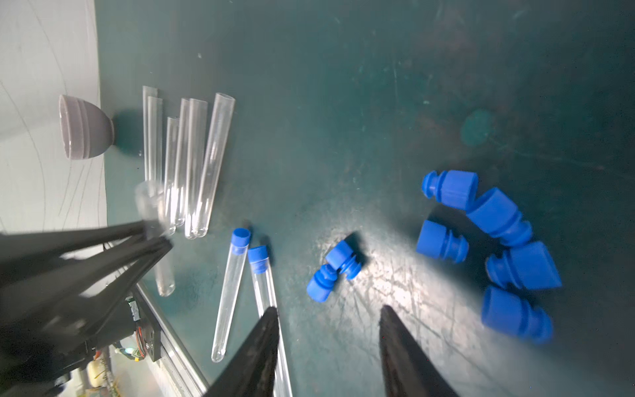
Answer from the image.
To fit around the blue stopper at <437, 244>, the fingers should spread 1.3 centimeters.
